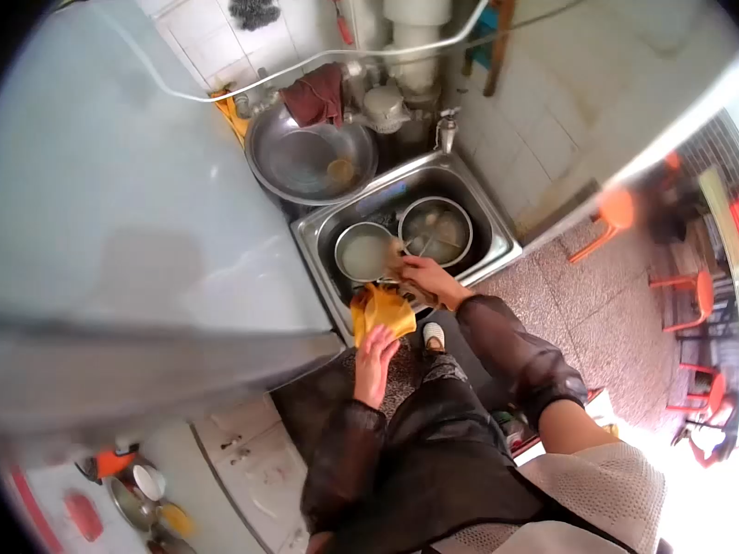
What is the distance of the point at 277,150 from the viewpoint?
71.3 centimetres

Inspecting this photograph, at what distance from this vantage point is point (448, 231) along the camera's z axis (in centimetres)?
78.4

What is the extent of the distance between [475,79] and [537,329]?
1.21m

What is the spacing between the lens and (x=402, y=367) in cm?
130.4

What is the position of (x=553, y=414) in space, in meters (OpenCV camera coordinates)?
(0.226, 0.170, 0.266)

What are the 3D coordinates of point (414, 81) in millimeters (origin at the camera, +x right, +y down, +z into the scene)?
(88, -420, 498)

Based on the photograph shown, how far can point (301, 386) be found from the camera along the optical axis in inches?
50.20

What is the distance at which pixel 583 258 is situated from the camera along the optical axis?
1.27 metres

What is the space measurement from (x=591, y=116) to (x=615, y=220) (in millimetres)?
992

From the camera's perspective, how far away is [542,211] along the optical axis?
0.50 meters

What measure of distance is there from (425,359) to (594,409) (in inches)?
30.50

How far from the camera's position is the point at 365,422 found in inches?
15.68

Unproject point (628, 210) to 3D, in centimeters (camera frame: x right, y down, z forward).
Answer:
(113.6, -30.9, 83.6)

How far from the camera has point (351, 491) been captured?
1.094 feet

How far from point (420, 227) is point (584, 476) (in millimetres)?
723

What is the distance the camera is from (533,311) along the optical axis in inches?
49.79
